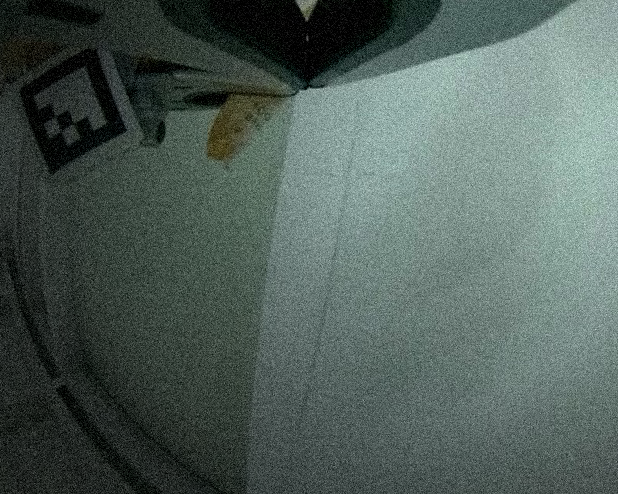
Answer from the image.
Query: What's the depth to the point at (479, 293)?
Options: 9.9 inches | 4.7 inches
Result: 9.9 inches
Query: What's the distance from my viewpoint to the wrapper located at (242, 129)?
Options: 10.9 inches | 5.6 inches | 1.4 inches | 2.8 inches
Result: 5.6 inches
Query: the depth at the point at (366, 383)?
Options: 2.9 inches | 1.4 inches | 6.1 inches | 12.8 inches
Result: 12.8 inches
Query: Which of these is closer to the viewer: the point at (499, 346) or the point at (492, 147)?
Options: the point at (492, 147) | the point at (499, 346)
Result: the point at (492, 147)
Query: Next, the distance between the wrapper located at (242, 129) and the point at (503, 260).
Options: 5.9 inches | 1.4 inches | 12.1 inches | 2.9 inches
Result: 12.1 inches
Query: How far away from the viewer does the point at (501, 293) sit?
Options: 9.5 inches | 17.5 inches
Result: 9.5 inches
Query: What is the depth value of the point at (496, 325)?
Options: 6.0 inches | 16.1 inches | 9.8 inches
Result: 9.8 inches
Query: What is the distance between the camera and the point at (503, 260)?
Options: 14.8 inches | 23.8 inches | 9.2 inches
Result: 9.2 inches
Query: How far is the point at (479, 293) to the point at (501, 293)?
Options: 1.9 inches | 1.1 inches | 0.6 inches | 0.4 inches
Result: 1.1 inches
